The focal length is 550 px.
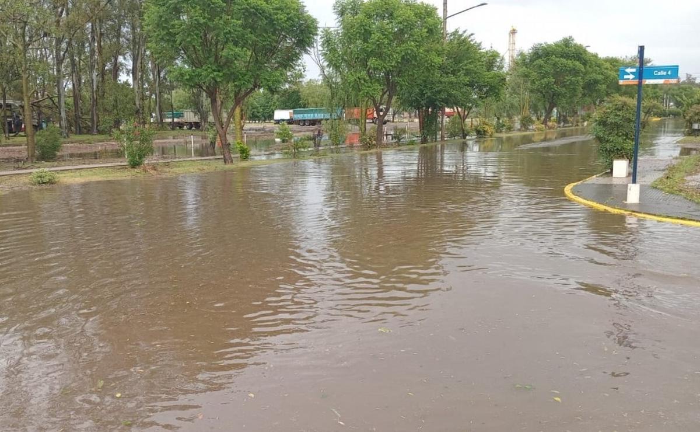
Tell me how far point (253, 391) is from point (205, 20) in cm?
2062

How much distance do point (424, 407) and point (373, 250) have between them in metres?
4.99

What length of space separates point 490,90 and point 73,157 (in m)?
30.5

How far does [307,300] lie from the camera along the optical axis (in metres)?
6.80

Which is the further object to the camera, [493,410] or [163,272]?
[163,272]

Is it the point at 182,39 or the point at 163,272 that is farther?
the point at 182,39

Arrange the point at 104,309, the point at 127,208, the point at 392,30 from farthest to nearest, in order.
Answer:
the point at 392,30 > the point at 127,208 > the point at 104,309

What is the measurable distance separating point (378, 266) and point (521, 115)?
67603 mm

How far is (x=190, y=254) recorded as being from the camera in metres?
9.09

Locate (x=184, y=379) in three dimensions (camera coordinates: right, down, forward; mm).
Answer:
(-1451, 1431, 4832)

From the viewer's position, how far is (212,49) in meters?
24.1

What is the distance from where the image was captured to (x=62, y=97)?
152ft

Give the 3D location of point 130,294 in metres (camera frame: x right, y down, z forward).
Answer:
(-2.82, 1.01, 7.09)

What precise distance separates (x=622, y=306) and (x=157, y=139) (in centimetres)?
5505

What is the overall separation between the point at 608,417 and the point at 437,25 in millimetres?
34360

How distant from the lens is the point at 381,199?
14.9 metres

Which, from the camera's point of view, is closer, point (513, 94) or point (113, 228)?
point (113, 228)

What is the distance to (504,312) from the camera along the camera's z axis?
619 cm

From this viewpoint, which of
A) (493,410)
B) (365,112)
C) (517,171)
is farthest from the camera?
(365,112)

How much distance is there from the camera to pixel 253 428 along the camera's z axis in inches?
160

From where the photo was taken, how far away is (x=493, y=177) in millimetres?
19719

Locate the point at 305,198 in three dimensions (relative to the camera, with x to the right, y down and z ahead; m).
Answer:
(-1.24, -0.49, 15.34)

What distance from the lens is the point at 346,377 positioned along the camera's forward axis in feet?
15.7
